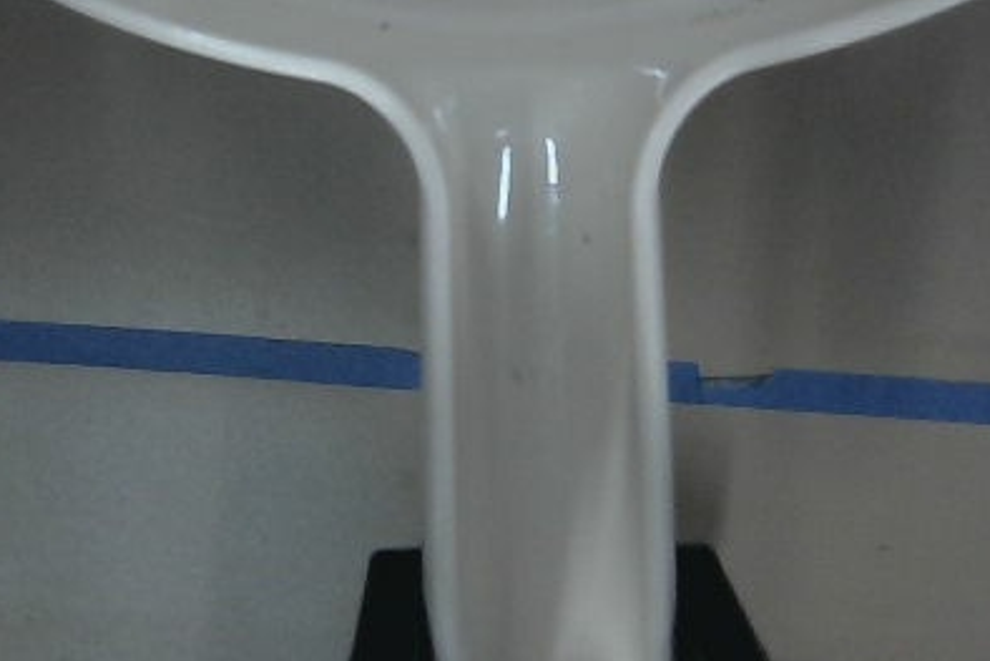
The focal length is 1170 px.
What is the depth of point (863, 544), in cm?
26.4
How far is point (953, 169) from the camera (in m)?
0.242
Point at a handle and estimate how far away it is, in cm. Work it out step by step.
Pixel: (549, 576)
Opposite edges: (430, 441), (666, 435)
Size in pixels = √((666 - 430)² + (441 - 435)²) = 236 px
Actual size ≈ 3.4 cm
Distance = focal length · actual size / size in pixels = 1170 · 3.4 / 236 = 16.9 cm
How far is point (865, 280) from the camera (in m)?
0.249
